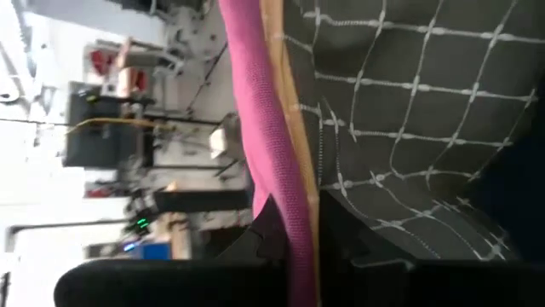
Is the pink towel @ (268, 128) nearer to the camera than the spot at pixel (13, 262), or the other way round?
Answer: The nearer one is the pink towel @ (268, 128).
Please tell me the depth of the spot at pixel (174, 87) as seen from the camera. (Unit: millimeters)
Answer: I'd say 3825 mm.
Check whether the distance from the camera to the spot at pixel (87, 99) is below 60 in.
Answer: No
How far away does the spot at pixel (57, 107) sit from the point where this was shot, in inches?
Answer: That's 130.7 in.
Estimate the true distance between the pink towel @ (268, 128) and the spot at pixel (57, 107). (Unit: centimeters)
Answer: About 421.8 cm.
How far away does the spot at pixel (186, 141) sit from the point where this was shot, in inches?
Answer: Around 135.8 in.
